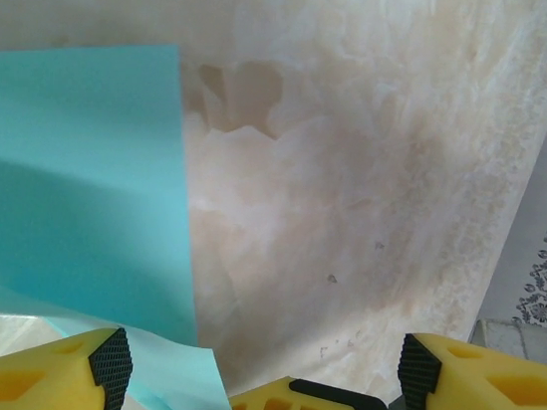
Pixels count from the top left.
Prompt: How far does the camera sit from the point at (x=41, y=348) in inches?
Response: The camera is 3.0 in from the point at (x=41, y=348).

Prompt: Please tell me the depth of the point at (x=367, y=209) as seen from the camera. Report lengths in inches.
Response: Estimated at 9.3 in.

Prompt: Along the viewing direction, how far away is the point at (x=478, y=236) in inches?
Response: 18.3 in from the camera.

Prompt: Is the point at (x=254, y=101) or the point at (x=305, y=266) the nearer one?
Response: Closer: the point at (x=254, y=101)

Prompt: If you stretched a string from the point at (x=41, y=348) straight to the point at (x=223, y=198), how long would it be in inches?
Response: 3.3 in or so.

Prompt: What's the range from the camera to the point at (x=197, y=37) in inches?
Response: Estimated at 4.7 in.

